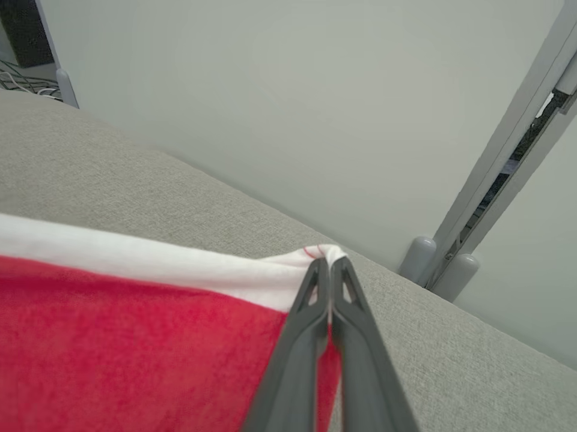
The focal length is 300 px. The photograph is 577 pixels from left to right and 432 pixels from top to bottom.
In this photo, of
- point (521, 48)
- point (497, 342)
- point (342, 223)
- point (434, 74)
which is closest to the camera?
point (497, 342)

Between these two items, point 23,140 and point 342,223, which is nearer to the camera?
point 23,140

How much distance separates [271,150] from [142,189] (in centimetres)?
29.4

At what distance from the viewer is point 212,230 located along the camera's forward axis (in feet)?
0.81

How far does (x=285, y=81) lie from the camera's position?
0.46m

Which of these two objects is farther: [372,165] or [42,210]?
[372,165]

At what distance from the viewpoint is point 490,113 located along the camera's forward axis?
12.81 inches

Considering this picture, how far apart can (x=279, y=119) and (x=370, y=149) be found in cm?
16.0

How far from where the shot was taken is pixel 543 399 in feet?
0.50

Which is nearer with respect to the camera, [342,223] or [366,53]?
[366,53]

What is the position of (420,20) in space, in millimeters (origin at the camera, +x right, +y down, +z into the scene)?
(148, -221, 332)

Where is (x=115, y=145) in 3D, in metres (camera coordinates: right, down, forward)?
(-0.180, -0.073, 0.340)

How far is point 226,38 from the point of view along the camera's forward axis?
47.8 cm

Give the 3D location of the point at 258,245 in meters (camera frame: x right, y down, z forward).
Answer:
(-0.024, 0.023, 0.239)

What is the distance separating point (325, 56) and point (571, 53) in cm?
27.7

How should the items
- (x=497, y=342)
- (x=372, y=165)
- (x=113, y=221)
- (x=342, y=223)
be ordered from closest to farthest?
(x=497, y=342) → (x=113, y=221) → (x=372, y=165) → (x=342, y=223)

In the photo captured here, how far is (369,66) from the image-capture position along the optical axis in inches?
15.14

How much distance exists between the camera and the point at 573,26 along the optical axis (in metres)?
0.26

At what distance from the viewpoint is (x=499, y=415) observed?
141 millimetres

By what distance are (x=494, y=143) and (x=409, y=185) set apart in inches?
4.76

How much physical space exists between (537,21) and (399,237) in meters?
0.31

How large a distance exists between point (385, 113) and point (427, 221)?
6.71 inches

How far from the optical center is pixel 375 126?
415 millimetres
